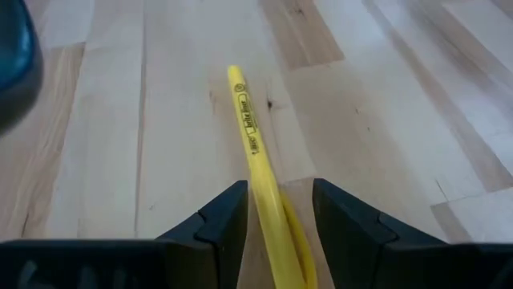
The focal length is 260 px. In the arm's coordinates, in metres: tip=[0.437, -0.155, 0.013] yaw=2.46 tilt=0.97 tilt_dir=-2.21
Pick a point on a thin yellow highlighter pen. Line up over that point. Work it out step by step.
Thin yellow highlighter pen: pixel (252, 140)
Going straight down, the gripper lands at: (282, 197)
Error right in the picture ≈ -0.014 m
Error up in the picture ≈ 0.033 m
Picture right, in the arm's axes = (cos(yaw), sin(yaw)) = (cos(2.46), sin(2.46)) = (-0.777, 0.630)
Picture up, in the arm's axes = (-sin(yaw), cos(yaw)) = (-0.630, -0.777)
Move = error right * picture right + error up * picture up = -0.014 * (-0.777, 0.630) + 0.033 * (-0.630, -0.777) = (-0.010, -0.034) m
Target = tip + move = (0.437, -0.155) + (-0.010, -0.034) = (0.427, -0.189) m
Distance to move = sqrt((-0.010)^2 + (-0.034)^2) = 0.035 m
Already lined up (within 0.02 m)? 0.035 >= 0.02, so no
